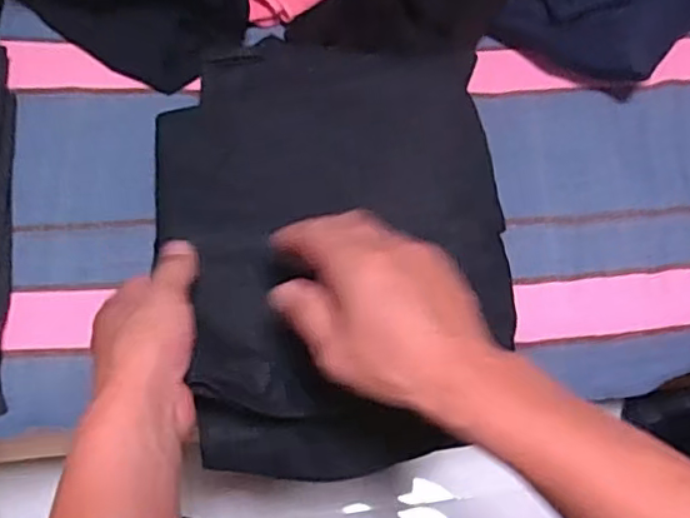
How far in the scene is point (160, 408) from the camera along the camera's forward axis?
0.396 metres

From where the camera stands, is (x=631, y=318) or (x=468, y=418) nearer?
(x=468, y=418)

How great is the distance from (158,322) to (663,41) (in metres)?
0.492

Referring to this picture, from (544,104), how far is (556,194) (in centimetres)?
9.9

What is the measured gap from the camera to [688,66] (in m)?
0.666

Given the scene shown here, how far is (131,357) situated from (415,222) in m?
0.234

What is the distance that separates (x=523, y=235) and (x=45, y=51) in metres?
0.445

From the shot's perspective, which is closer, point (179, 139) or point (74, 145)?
point (179, 139)

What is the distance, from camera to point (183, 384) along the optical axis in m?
0.422

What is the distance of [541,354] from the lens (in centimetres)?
57.3

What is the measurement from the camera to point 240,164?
522 mm

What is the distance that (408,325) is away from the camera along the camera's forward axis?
1.242ft

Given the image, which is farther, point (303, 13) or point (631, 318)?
point (303, 13)

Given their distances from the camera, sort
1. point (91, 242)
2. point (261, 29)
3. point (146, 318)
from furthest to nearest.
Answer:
point (261, 29), point (91, 242), point (146, 318)

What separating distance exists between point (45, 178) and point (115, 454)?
317mm

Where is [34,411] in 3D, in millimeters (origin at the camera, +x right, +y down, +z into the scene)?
(-233, 114, 542)

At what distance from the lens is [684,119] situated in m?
0.643

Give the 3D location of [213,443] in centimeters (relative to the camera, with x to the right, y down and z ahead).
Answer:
(-9.9, 13.8, 53.8)

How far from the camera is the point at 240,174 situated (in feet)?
1.701

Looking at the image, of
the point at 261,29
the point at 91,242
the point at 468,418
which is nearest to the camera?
the point at 468,418

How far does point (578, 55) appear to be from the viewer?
0.622 meters

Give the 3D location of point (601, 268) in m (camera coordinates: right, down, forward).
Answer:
(0.212, 0.008, 0.585)

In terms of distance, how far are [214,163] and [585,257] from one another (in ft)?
1.011
